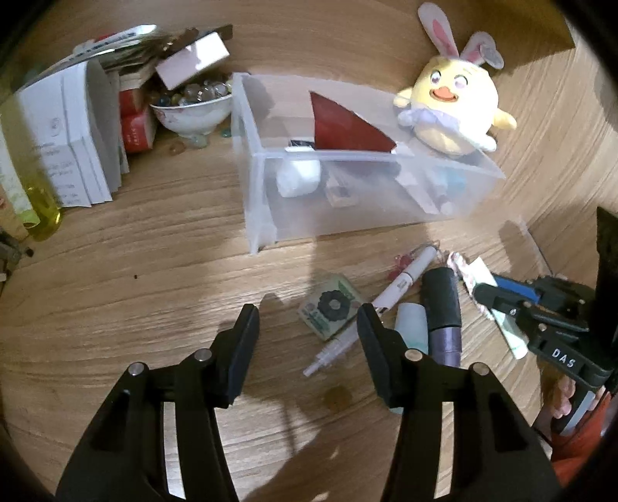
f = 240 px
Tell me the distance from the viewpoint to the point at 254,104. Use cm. 20.9
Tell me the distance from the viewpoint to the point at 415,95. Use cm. 30.6
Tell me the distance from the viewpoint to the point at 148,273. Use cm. 13.3
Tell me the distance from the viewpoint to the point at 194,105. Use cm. 17.6
